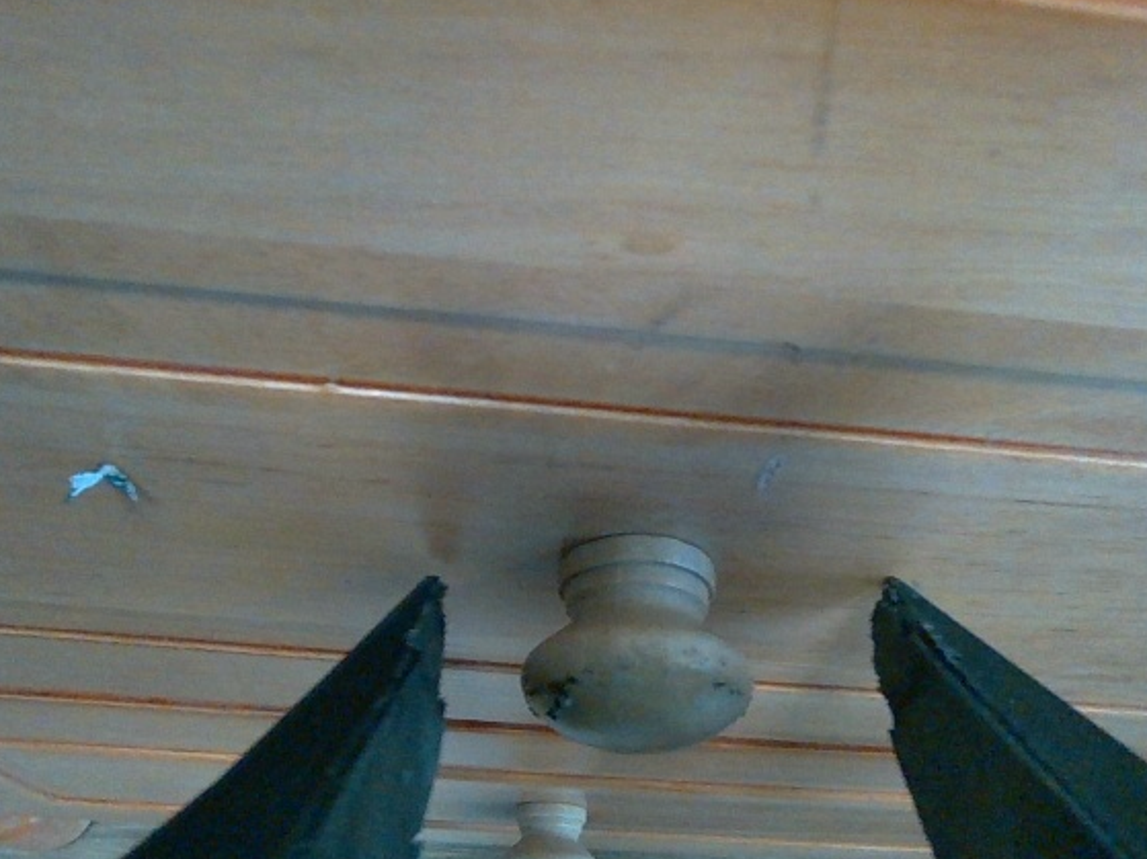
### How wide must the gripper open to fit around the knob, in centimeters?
approximately 1.9cm

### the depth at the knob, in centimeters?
approximately 8.1cm

